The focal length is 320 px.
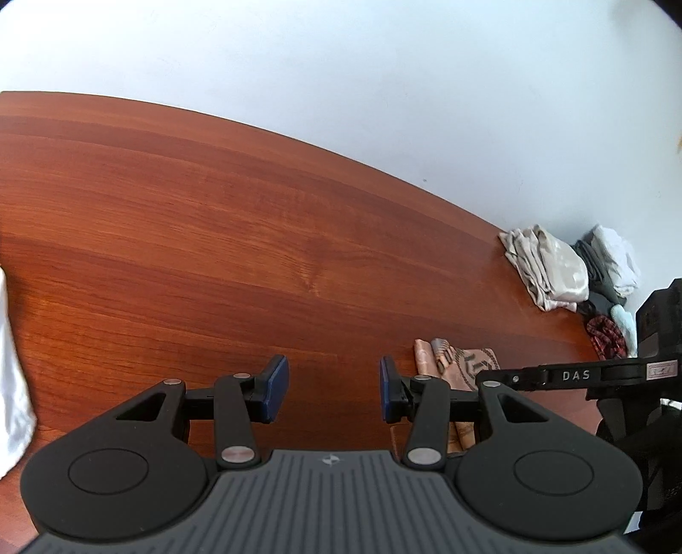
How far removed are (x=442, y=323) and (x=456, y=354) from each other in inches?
2.02

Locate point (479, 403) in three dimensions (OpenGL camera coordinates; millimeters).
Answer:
(46, -38, -88)

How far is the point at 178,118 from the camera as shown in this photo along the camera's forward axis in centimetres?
42.8

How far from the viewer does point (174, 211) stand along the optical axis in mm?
315

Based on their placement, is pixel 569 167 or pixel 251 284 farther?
pixel 569 167

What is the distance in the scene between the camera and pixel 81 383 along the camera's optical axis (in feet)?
0.564

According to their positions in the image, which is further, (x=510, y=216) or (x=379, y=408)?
(x=510, y=216)

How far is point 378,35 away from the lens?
39.6 cm

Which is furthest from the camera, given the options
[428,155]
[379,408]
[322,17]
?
[428,155]

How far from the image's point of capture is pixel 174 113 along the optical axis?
432 millimetres

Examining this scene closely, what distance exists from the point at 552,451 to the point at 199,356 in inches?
9.67

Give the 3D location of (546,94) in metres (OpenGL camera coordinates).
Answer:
(0.452, 0.409, -0.467)

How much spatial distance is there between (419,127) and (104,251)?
0.558m

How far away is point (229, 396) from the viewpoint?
0.087 meters

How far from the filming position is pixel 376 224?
1.558 feet

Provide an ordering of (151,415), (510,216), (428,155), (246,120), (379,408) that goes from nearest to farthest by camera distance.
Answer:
(151,415) → (379,408) → (246,120) → (428,155) → (510,216)

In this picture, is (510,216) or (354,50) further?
(510,216)

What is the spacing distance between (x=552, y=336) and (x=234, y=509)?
0.712m

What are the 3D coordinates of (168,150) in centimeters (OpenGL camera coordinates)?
(-23.5, 19.0, -37.0)

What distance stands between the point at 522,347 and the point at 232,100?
0.660 m

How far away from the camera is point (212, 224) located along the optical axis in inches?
12.93

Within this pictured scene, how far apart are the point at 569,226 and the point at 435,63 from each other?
2.284 ft

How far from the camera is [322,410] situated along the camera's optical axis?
0.841 ft
